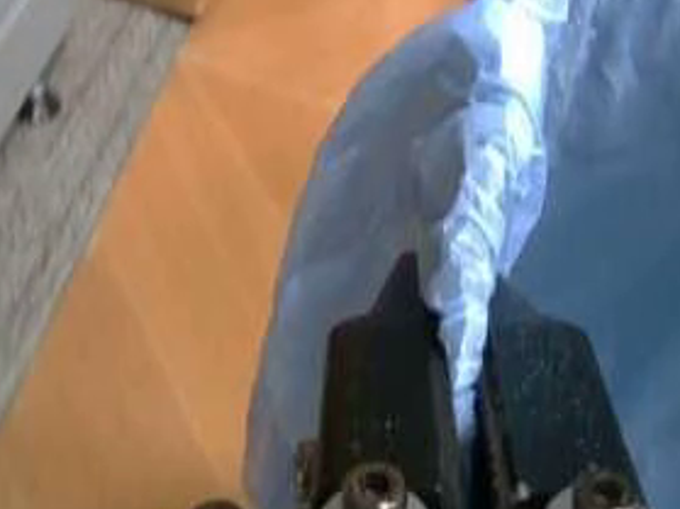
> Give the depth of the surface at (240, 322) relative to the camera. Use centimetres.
64.9 centimetres.
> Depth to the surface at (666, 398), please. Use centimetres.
23.2 centimetres.
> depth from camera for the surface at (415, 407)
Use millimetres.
100 millimetres.
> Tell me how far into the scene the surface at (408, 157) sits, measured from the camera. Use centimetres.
12.8 centimetres.
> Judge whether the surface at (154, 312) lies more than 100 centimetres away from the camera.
No.
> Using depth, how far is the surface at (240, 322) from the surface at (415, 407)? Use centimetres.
55.6 centimetres.
